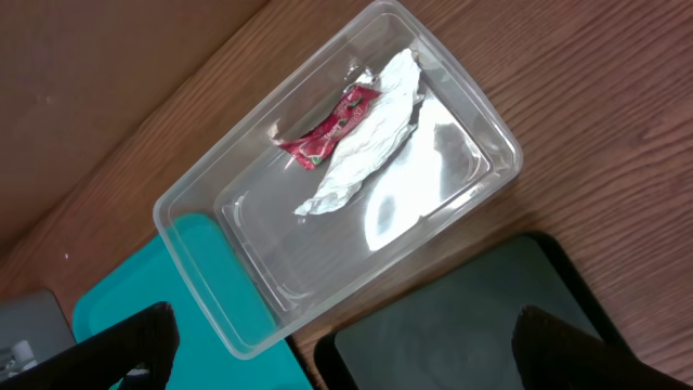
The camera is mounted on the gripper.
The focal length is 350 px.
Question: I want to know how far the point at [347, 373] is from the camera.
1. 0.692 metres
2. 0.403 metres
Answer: 2

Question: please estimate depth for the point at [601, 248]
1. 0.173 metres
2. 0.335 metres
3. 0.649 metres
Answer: 2

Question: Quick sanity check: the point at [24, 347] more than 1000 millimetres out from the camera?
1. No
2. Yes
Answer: 1

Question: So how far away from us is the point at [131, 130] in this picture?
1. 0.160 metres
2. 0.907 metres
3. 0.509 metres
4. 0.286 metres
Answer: 3

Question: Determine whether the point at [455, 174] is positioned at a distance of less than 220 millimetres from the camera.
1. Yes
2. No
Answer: 2

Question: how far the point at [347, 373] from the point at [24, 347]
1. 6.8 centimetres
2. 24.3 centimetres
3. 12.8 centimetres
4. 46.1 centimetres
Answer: 4

